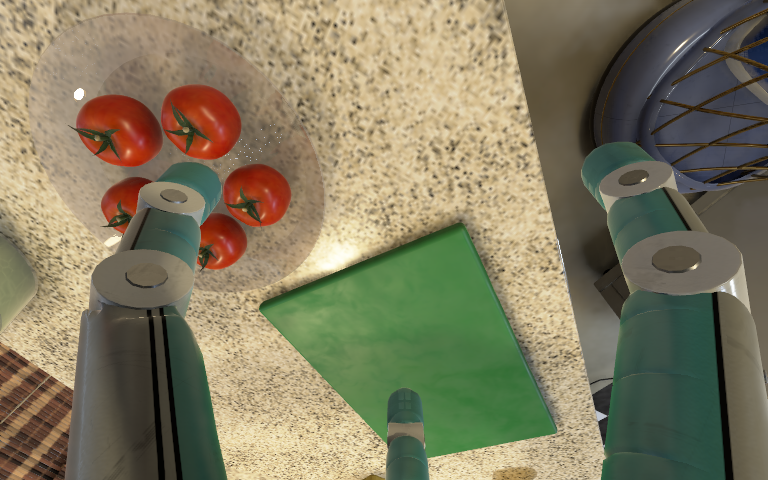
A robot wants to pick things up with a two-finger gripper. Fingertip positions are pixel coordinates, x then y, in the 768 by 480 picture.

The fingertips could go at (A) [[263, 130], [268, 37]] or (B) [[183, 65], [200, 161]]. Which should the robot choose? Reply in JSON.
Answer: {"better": "B", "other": "misses"}

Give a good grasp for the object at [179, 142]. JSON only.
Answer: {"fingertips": [[177, 69], [236, 163]]}

